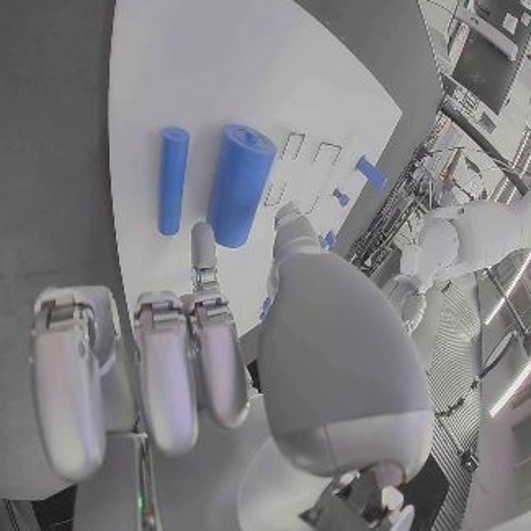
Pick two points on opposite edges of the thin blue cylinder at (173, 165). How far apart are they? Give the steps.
True size ≈ 5.2 cm
Edge pixels: (171, 234), (175, 128)
Size in pixels = √((175 − 171)² + (234 − 128)²) = 106 px
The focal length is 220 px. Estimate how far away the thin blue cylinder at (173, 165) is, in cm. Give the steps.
Depth = focal length × true size / size in pixels = 220 × 5.2 / 106 = 10.8 cm
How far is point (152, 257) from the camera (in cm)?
14.5
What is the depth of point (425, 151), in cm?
53.6
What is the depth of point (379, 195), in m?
0.519
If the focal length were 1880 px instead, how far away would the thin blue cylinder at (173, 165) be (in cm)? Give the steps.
Depth = focal length × true size / size in pixels = 1880 × 5.2 / 106 = 92.2 cm
